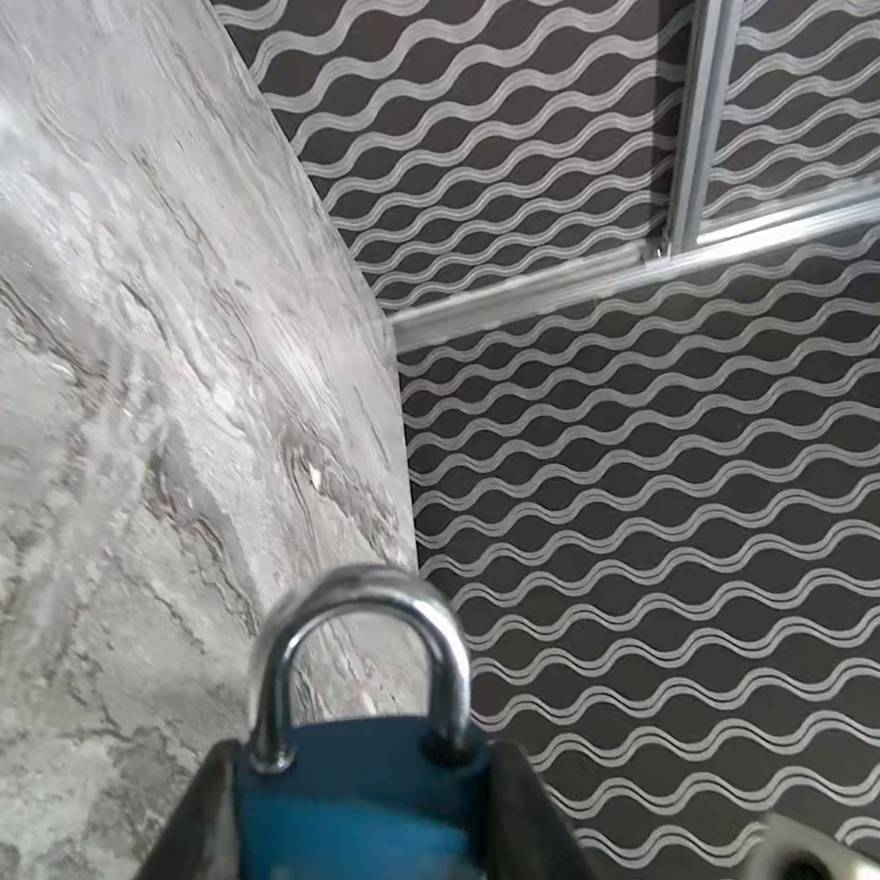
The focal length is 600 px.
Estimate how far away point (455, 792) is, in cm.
8.3
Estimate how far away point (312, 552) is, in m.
0.438
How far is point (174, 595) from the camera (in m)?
0.279
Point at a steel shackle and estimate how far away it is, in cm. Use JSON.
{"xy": [361, 589], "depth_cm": 7.9}
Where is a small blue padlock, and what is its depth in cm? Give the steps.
Location: (361, 797)
Opposite edges: (236, 779), (486, 779)
Apparent span = 486 - 236 = 250 px
Actual span: about 3.5 cm
Distance = focal length * actual span / apparent span = 600 * 3.5 / 250 = 8.4 cm
